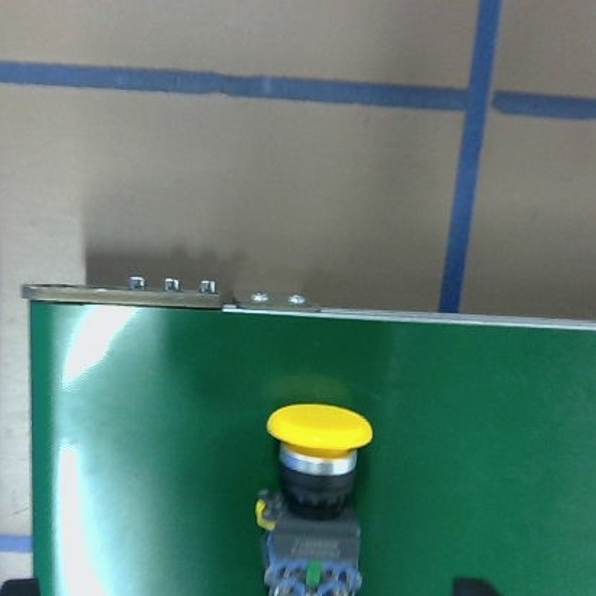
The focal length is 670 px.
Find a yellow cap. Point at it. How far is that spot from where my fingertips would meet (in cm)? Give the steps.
Where the fingertips would meet: pixel (251, 592), depth ≈ 16.0 cm
Yellow cap: pixel (322, 431), depth ≈ 26.3 cm
Ahead = object depth − fingertip depth = 26.3 − 16.0 = 10.3 cm
Right of the fingertips ≈ 3.6 cm
Down from the fingertips ≈ -2.6 cm
Total distance = √(ahead² + right² + down²) = √(10.3² + 3.6² + (-2.6)²) = 11.2 cm
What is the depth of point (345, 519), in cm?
27.0
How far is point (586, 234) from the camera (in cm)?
32.4
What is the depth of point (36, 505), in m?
0.29
